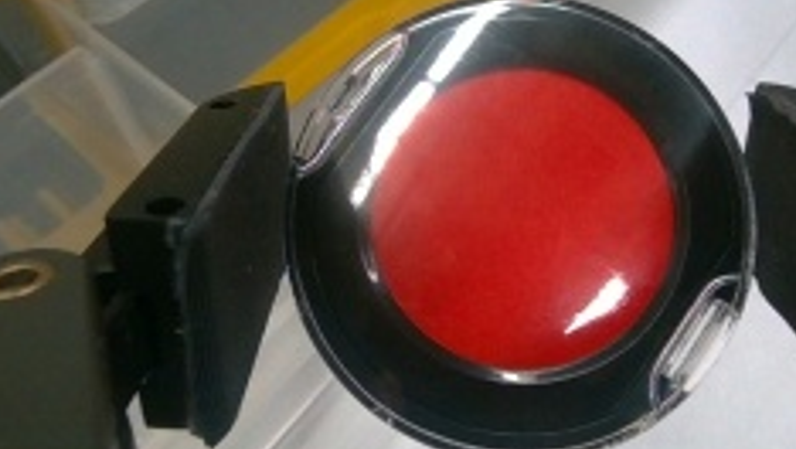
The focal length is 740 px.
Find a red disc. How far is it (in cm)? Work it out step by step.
Location: (522, 202)
Opposite edges: (522, 69), (522, 369)
Apparent size = 369 - 69 = 300 px
Physical size ≈ 3.7 cm
Depth = focal length × physical size / apparent size = 740 × 3.7 / 300 = 9.1 cm
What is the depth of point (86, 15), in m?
0.179
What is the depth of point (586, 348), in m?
0.089
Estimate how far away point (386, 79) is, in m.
0.093
